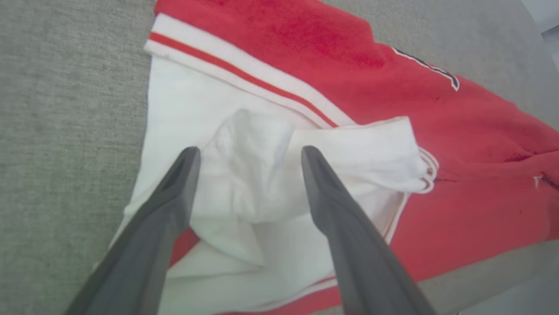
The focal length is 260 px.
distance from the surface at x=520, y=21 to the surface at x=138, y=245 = 56 cm.
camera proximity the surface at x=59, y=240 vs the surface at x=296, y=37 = The surface at x=59, y=240.
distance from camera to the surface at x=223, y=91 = 13 cm.
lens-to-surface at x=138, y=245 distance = 6 cm.
